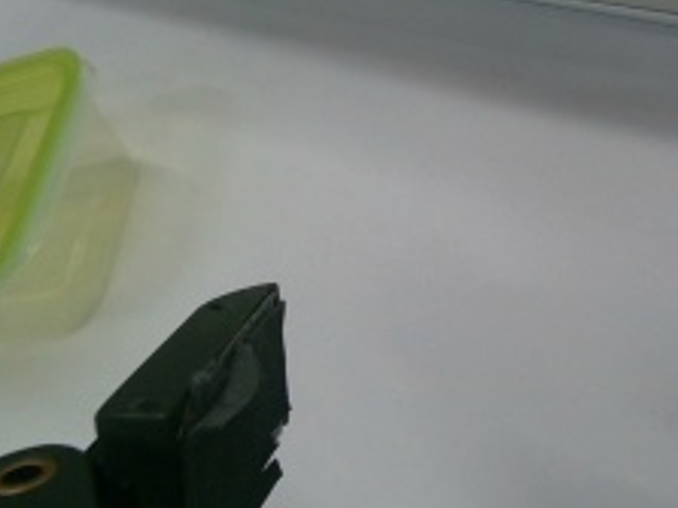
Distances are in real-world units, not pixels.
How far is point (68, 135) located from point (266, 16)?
11.3 cm

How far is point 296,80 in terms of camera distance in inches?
11.36

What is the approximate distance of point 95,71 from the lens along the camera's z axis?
35.7cm

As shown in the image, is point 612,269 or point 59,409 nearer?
point 612,269

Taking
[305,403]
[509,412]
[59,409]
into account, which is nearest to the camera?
[509,412]

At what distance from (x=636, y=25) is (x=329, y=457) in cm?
18.0

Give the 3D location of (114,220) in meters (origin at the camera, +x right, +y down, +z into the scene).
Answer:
(-0.090, -0.013, 0.291)

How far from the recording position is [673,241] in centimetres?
17.9

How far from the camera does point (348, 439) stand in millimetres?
194

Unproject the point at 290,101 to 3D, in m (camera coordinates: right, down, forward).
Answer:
(-0.018, -0.062, 0.283)

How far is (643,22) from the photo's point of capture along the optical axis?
0.22 m

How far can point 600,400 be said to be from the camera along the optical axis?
16.7 centimetres

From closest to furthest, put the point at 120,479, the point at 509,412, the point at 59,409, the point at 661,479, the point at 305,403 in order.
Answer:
the point at 120,479
the point at 661,479
the point at 509,412
the point at 305,403
the point at 59,409

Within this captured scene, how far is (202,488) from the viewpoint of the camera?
7.2cm

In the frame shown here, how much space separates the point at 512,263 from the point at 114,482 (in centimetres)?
15.0

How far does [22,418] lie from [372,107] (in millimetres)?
171

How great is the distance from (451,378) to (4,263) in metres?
0.15

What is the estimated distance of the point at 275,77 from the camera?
296 millimetres

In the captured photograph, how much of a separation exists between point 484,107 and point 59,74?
159 millimetres

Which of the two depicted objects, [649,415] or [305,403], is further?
[305,403]

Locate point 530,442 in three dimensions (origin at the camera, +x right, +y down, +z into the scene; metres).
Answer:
(0.051, 0.051, 0.170)

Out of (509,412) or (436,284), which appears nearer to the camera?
(509,412)

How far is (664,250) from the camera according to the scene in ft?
0.59
